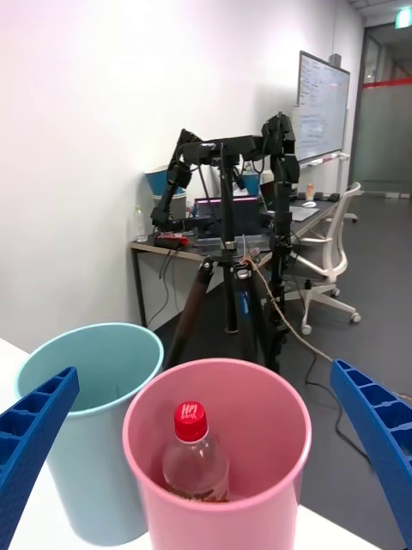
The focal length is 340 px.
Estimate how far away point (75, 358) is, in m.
0.454
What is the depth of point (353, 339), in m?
2.162
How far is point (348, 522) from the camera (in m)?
1.158
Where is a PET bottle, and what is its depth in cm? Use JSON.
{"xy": [195, 455], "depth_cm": 31.6}
